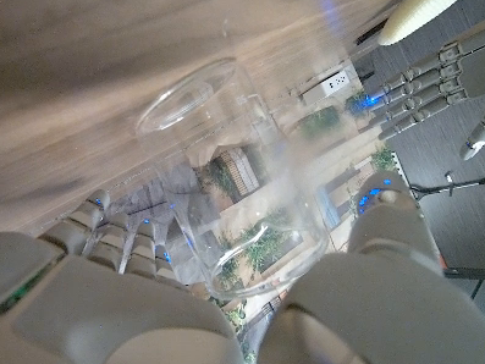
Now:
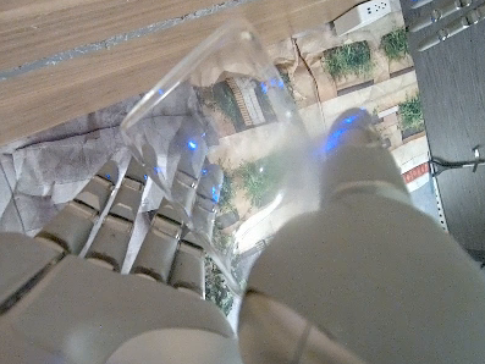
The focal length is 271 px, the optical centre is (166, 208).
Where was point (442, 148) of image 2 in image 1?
[418, 176]
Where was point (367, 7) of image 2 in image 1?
[329, 83]
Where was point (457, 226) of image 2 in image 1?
[446, 245]
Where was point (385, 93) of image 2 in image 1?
[357, 147]
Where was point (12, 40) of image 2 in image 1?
[58, 211]
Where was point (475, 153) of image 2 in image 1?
[448, 178]
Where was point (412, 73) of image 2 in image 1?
[377, 127]
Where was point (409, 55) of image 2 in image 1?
[373, 113]
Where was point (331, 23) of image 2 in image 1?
[301, 96]
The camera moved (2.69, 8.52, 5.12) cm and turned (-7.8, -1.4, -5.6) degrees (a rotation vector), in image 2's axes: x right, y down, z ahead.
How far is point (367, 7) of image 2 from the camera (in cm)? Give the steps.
Same point in image 1: (329, 83)
Lens distortion: small, but non-square pixels can throw off triangulation
Estimated depth ≈ 78.0 cm
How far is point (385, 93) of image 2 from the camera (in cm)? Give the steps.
Same point in image 1: (357, 147)
Lens distortion: small, but non-square pixels can throw off triangulation
Estimated depth ≈ 92.3 cm
